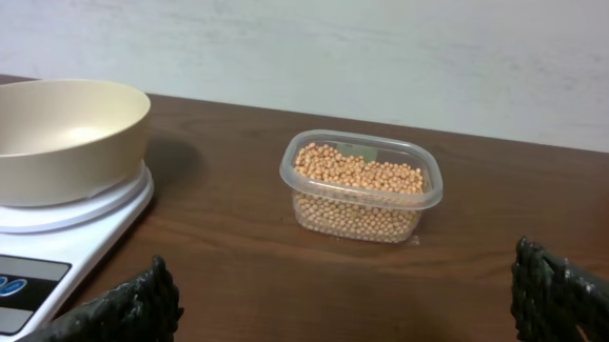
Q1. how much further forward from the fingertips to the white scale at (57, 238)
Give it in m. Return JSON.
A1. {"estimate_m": 0.157}

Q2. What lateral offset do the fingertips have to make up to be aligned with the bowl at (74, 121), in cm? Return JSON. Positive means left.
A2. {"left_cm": 28.6}

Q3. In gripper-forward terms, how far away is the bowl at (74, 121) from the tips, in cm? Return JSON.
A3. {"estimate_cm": 28.2}

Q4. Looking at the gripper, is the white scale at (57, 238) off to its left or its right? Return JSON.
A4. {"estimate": "left"}

